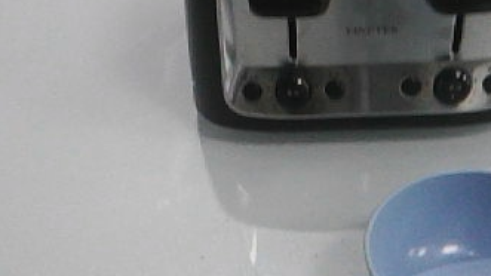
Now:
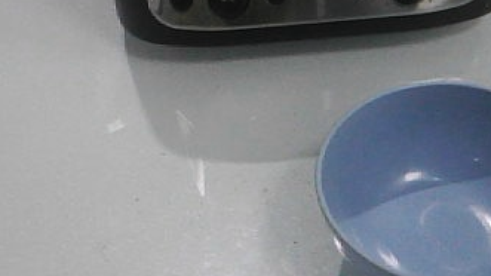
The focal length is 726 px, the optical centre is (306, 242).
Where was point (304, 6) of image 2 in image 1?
[358, 102]
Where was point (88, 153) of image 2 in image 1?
[161, 217]
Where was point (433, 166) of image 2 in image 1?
[469, 242]
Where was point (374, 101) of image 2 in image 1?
[418, 181]
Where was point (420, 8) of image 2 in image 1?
[461, 107]
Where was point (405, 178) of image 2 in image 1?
[443, 251]
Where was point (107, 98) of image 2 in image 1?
[180, 171]
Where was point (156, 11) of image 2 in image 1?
[230, 100]
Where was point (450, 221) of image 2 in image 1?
out of view
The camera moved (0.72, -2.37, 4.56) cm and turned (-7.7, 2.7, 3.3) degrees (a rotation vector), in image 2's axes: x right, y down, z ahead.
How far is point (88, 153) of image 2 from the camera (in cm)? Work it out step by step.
Same point in image 1: (161, 217)
Lens distortion: small
With the camera's turn undone = (161, 217) rotated by (7.7, -2.7, -3.3) degrees = (119, 127)
Shift in x = 119 - 88 = 31 px
Pixels from centre = 119 - 306 = -187 px
Depth = (focal length * move right - pixels from centre * move ahead) / shift = (726 * 0.72 - (-187) * 4.56) / 31 = (522.72 - (-852.72)) / 31 = 1375.44 / 31 = 44.4 cm
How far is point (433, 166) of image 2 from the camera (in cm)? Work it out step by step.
Same point in image 1: (469, 242)
Lens distortion: small
With the camera's turn undone = (469, 242) rotated by (7.7, -2.7, -3.3) degrees = (432, 136)
Shift in y = 136 - 166 = -30 px
Pixels from centre = 136 - 242 = -106 px
Depth = (focal length * move down - pixels from centre * move ahead) / shift = (726 * (-2.37) - (-106) * 4.56) / (-30) = (-1720.62 - (-483.36)) / (-30) = -1237.26 / (-30) = 41.2 cm
